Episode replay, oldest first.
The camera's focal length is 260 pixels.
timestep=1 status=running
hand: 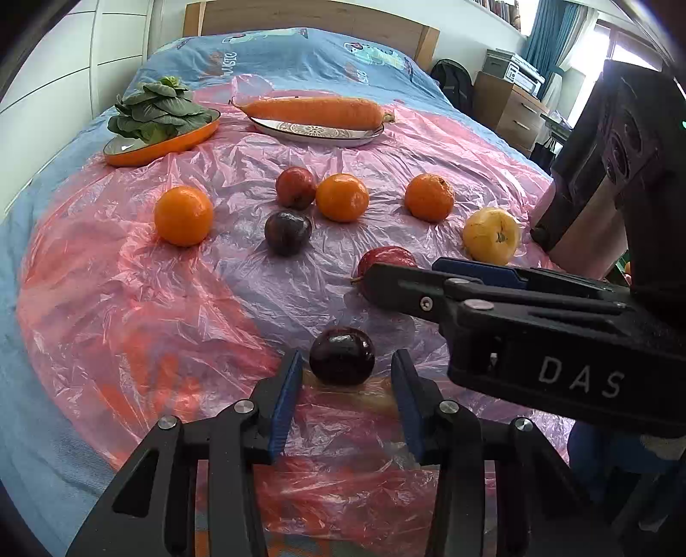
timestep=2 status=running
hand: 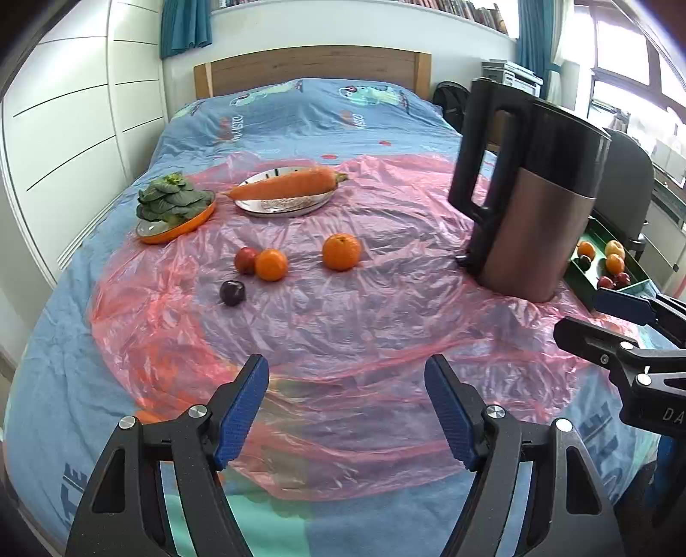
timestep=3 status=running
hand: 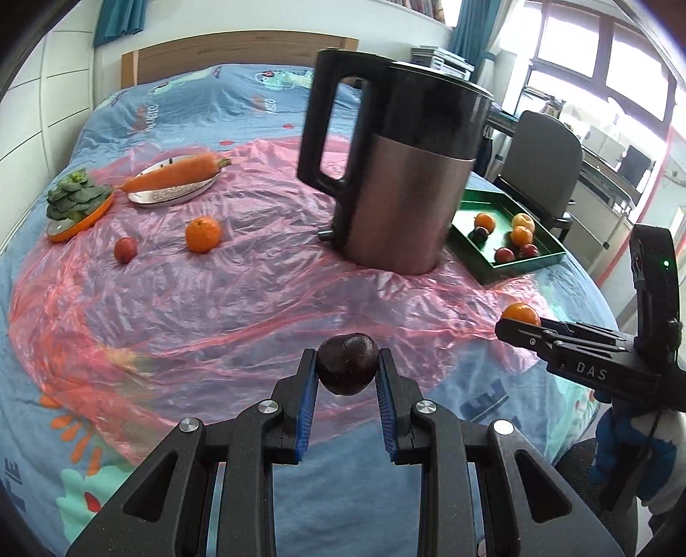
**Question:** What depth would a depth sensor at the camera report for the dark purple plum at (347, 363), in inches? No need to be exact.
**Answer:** 4

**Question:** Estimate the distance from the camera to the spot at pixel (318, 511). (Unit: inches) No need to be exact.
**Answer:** 5

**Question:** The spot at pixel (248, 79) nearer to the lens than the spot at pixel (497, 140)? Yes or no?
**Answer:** yes

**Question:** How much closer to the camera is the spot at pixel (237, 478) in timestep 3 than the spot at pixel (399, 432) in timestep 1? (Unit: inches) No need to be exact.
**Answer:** 2

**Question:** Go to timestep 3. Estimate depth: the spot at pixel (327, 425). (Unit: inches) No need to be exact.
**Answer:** 7

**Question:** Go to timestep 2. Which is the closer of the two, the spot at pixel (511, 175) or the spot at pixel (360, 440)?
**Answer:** spot at pixel (360, 440)

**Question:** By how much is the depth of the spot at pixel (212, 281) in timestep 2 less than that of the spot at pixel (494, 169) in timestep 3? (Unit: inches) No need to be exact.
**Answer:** 54

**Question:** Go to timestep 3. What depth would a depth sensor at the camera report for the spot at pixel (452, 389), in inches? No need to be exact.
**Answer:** 8

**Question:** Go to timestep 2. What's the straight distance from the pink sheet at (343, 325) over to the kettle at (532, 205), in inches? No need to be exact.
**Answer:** 9

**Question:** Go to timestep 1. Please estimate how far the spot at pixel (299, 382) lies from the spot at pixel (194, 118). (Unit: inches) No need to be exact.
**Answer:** 14

